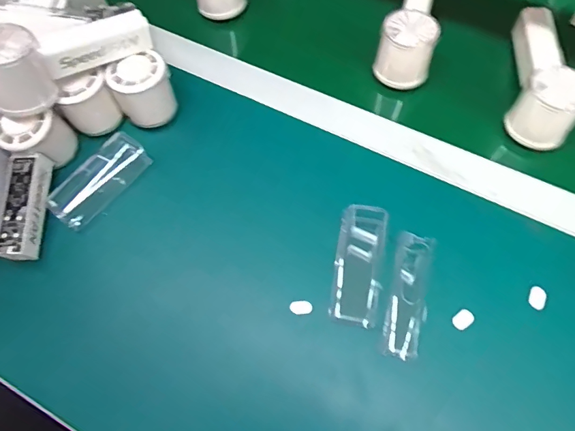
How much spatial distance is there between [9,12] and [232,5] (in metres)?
0.234

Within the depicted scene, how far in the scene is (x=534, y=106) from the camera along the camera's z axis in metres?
0.408

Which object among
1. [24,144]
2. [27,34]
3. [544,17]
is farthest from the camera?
[544,17]

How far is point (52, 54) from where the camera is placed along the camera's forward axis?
378 millimetres

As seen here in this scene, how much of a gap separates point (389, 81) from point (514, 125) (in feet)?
0.447

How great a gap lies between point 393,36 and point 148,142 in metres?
0.282

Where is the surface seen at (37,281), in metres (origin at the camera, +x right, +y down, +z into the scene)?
(-0.257, 0.068, 0.440)

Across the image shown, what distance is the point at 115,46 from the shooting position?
408mm

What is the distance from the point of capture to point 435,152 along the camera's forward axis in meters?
0.432

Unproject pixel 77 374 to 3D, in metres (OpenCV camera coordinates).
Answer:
(-0.239, 0.180, 0.486)

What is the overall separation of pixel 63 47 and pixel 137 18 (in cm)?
7.4

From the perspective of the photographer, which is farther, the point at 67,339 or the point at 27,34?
the point at 67,339

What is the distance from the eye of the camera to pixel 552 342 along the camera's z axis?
363 mm

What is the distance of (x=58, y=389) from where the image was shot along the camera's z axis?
0.488m

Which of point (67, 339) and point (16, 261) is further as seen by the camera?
point (67, 339)

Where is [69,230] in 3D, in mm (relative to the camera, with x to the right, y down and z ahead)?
(-215, 14, 422)

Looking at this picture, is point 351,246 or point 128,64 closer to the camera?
point 351,246

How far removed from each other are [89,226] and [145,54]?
7.12 inches

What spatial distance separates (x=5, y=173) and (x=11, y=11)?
16.6cm

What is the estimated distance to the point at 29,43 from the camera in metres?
0.365

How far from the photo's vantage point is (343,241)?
14.77 inches

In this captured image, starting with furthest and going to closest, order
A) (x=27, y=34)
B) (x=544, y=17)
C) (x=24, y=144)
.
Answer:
(x=544, y=17) > (x=24, y=144) > (x=27, y=34)

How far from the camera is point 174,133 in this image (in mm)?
463
